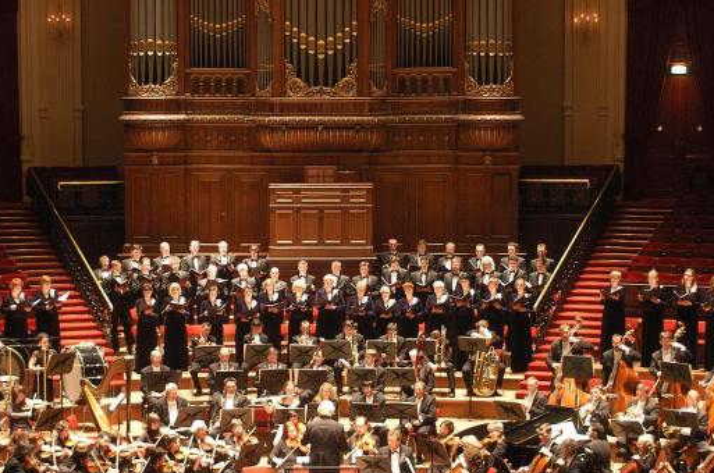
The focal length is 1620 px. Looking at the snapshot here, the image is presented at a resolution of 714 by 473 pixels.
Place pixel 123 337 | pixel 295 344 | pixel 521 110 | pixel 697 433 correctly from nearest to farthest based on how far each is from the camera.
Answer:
pixel 697 433 → pixel 295 344 → pixel 123 337 → pixel 521 110

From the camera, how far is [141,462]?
16.6 meters

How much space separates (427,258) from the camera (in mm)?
22077

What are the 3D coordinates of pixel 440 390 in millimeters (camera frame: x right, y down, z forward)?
(1083, 1995, 20996)

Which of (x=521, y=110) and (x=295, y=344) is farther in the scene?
(x=521, y=110)

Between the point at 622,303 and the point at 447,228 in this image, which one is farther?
the point at 447,228

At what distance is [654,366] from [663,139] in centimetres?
951

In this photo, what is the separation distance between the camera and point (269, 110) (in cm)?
2451

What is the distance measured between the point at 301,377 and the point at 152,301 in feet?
11.5

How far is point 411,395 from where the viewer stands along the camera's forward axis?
60.0ft

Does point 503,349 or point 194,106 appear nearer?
point 503,349

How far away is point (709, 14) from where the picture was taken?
27.1 m

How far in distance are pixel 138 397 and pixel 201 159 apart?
18.2 feet

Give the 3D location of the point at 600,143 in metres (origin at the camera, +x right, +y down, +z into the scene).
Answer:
(4.10, -1.56, 27.35)

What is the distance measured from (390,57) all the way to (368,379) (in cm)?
780

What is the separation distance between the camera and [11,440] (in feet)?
51.5

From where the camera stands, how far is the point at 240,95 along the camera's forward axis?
24.9 metres

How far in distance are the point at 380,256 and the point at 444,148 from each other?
239 cm

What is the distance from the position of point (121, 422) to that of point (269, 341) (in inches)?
88.3

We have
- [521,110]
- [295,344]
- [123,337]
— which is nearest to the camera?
[295,344]

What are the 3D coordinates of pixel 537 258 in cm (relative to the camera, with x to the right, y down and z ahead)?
(257, 31, 2302)

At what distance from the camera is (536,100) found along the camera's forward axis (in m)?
27.4

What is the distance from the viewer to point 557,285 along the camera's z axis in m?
22.5
